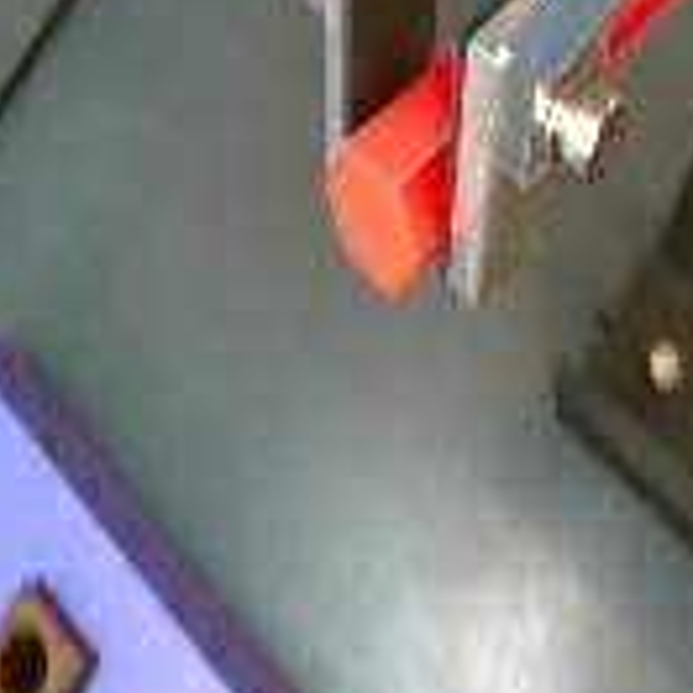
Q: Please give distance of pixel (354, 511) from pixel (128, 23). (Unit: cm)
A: About 20.6 centimeters.
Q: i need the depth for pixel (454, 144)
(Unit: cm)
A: About 13.0 centimeters.
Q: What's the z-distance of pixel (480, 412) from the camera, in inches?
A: About 12.0 inches.
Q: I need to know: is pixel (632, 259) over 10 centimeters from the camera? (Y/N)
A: Y.
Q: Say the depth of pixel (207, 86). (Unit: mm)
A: About 368 millimeters.
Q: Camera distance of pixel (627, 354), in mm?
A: About 287 millimeters.
